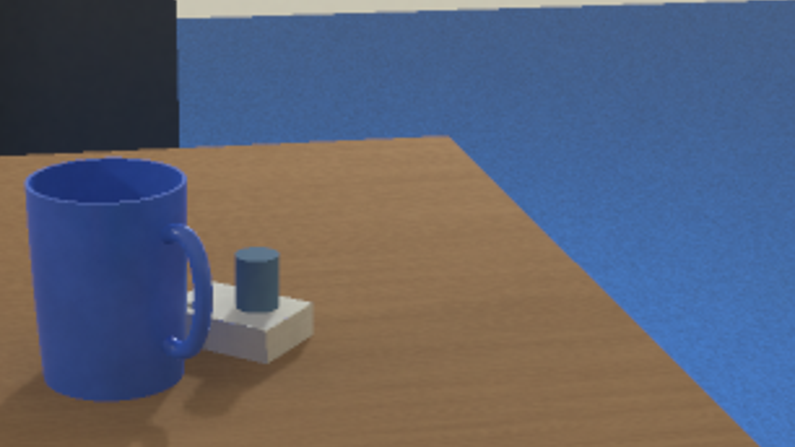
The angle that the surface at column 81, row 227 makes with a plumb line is 1°.
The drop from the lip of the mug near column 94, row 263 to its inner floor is 11cm.
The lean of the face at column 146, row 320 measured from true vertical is 3°.
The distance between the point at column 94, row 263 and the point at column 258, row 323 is 12cm.
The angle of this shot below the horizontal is 18°.
